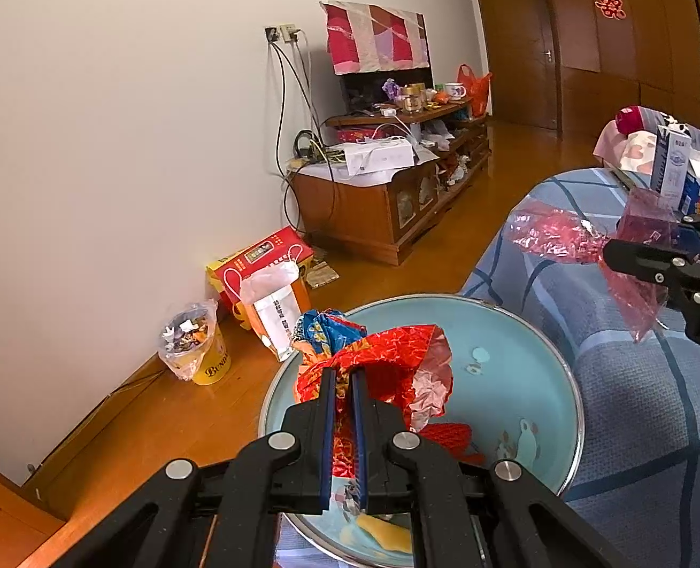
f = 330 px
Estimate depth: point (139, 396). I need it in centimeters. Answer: 97.8 cm
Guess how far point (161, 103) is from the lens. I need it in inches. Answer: 33.7 in
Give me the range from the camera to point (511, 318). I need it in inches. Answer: 9.6 in
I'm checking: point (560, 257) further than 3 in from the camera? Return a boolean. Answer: True
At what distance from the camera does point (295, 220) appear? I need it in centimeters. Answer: 147.2 cm
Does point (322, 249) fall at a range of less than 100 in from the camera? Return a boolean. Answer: True
